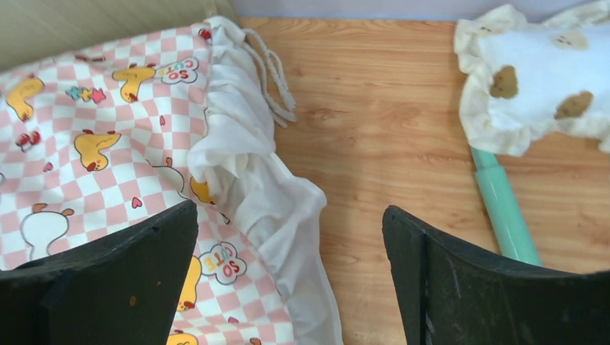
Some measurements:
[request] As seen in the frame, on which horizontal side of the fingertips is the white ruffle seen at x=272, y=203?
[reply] Left.
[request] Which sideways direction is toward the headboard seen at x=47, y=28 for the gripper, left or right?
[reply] Left.
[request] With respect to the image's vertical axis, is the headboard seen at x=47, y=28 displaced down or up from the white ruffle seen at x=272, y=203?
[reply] Up.
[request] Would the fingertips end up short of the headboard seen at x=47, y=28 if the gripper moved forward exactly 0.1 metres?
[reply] Yes.
